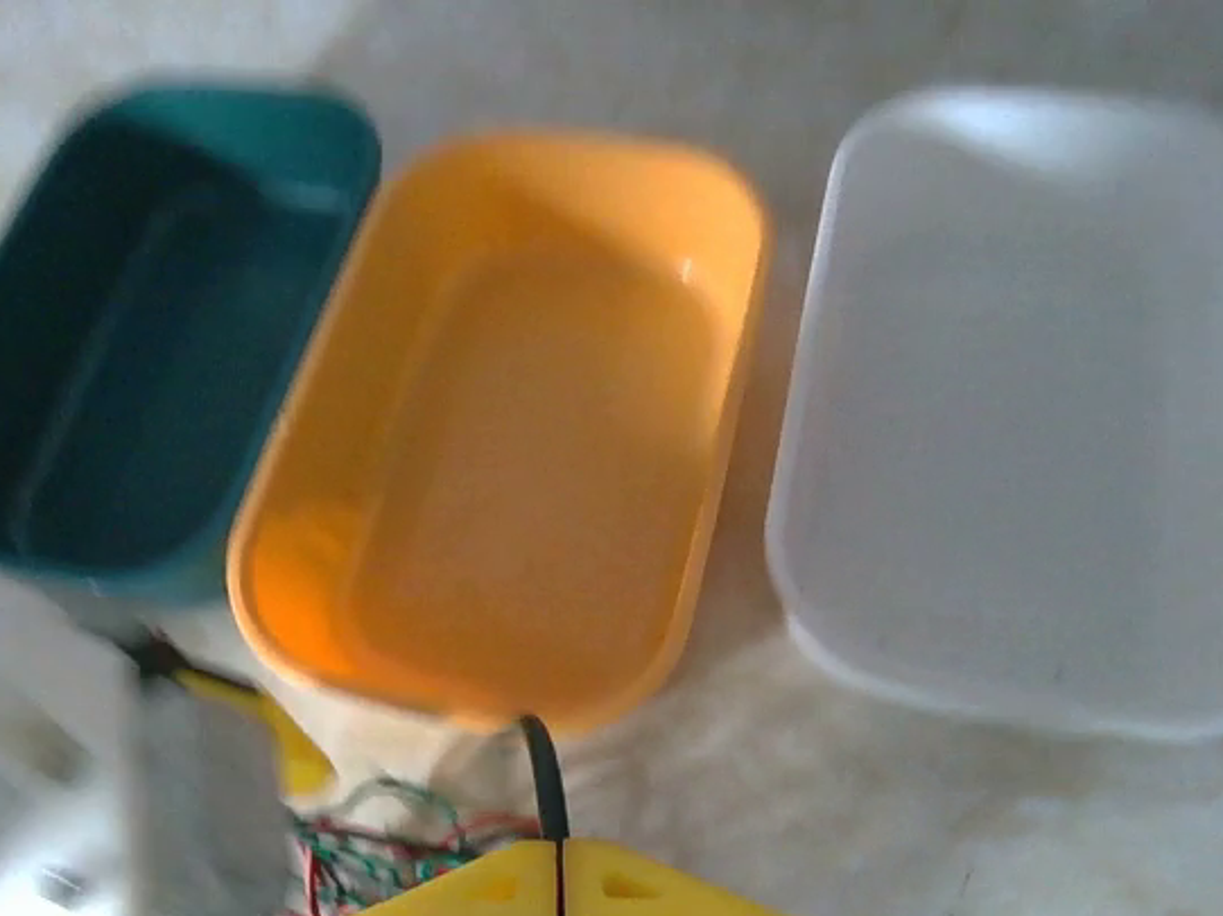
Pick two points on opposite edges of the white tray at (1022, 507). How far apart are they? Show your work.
Actual size ≈ 24.0 cm
Opposite edges: (1018, 91), (1018, 715)
Size in the image = 715 - 91 = 624 px
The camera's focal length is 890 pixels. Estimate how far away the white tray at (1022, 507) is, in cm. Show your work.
Depth = focal length * actual size / size in the image = 890 * 24.0 / 624 = 34.2 cm
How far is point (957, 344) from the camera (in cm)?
37.5
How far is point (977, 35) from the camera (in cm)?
44.2
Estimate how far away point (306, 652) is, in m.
0.339
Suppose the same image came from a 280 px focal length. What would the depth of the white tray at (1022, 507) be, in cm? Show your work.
Depth = focal length * actual size / size in the image = 280 * 24.0 / 624 = 10.8 cm
